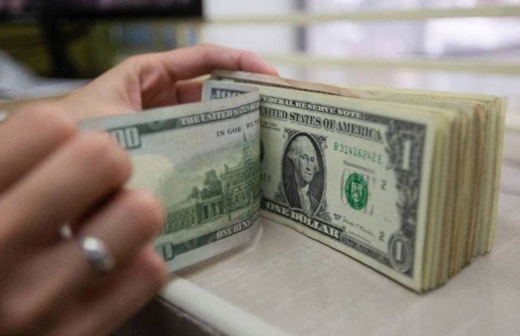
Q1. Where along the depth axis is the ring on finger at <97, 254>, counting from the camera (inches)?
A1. ~8.6 in

